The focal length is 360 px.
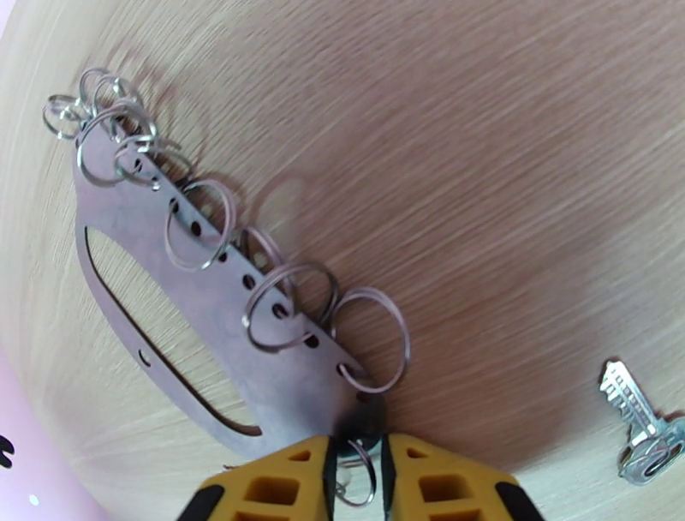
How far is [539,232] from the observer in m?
0.061

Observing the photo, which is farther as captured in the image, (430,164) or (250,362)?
(250,362)

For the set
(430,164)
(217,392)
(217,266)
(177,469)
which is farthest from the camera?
(177,469)

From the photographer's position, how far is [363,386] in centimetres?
8.4

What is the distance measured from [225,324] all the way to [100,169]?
0.245 feet

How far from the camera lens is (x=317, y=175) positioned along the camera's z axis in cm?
7.3

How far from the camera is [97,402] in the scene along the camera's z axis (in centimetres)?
16.9

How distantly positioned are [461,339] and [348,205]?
0.119ft

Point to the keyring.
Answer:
(214, 343)

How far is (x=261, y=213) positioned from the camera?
8.0 centimetres

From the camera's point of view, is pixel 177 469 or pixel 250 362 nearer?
pixel 250 362

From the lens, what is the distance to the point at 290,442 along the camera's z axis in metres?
0.103

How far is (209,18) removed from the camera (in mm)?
68

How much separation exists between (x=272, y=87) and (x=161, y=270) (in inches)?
2.56

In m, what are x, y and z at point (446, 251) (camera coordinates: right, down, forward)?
(0.017, -0.004, 0.068)

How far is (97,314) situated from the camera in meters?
0.128

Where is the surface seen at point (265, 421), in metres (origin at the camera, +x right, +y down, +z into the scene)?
(-0.028, 0.047, 0.103)

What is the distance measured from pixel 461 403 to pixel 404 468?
2.0 centimetres
